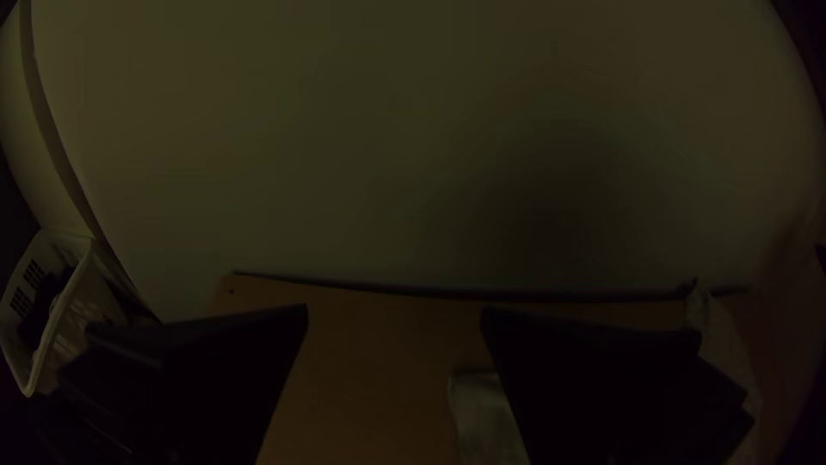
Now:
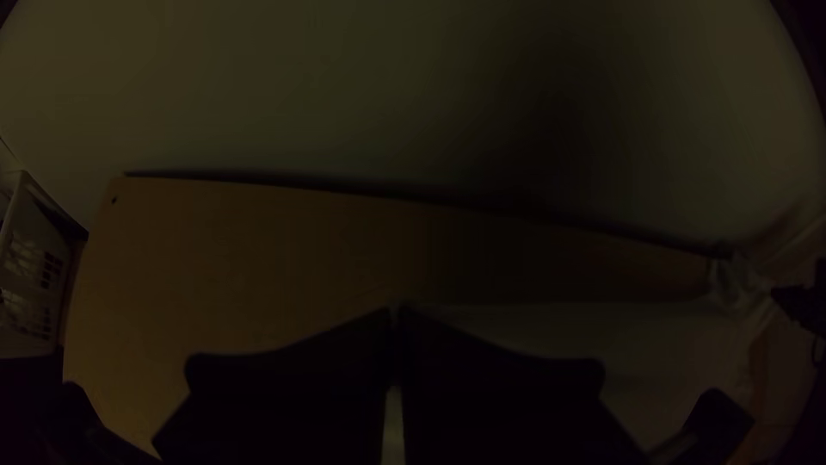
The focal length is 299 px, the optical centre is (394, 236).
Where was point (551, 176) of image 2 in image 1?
[548, 271]
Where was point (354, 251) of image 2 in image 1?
[430, 330]
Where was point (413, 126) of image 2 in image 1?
[461, 252]
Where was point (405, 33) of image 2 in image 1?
[459, 203]
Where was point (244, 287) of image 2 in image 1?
[361, 354]
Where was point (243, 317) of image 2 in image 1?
[362, 372]
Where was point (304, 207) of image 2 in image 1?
[395, 305]
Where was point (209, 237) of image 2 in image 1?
[330, 323]
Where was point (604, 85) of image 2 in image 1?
[572, 211]
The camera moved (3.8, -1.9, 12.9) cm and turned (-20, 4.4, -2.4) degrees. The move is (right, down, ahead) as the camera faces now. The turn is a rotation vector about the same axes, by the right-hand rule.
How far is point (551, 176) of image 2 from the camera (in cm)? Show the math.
Same point in image 1: (548, 271)
Lens distortion: too large to triangulate
Estimated depth ≈ 21.4 cm
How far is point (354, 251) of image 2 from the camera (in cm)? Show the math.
Same point in image 1: (430, 330)
Lens distortion: small
Without the rotation = (430, 330) rotated by (20, -4.4, 2.4) degrees = (404, 223)
Disparity in x = 404 - 354 = 50 px
Pixels from centre = 404 - 394 = 10 px
Depth = (focal length * move right - pixels from centre * move ahead) / disparity = (299 * 3.8 - 10 * 12.9) / 50 = (1136.2 - 129) / 50 = 1007.2 / 50 = 20.1 cm
